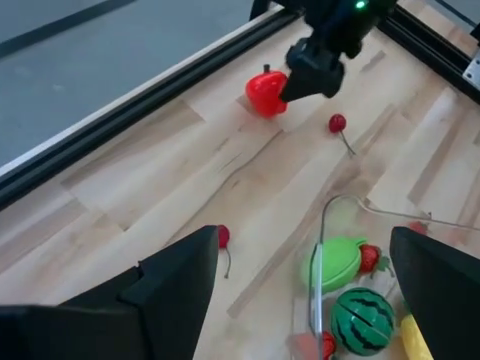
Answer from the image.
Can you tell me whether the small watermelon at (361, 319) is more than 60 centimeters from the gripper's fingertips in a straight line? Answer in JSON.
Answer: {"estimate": false}
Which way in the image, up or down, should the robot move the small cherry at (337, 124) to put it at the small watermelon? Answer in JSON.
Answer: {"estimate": "down"}
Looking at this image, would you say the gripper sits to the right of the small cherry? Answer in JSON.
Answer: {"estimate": false}
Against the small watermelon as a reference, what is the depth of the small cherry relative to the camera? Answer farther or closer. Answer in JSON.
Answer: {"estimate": "farther"}
